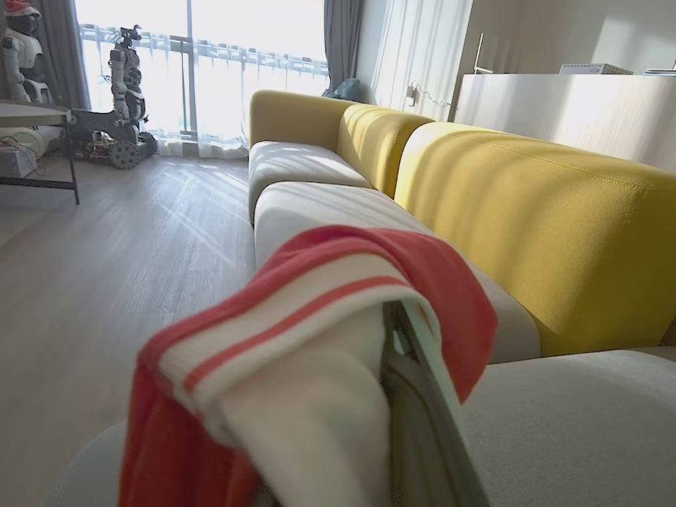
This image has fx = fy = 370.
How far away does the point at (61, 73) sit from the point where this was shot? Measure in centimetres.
297 cm.
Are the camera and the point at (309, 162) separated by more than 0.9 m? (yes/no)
Yes.
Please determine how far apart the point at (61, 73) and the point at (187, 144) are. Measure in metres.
1.01 m.
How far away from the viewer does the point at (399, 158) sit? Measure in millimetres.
1728 mm.
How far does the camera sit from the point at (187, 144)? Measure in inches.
134 in.
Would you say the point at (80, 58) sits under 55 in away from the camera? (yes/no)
No.
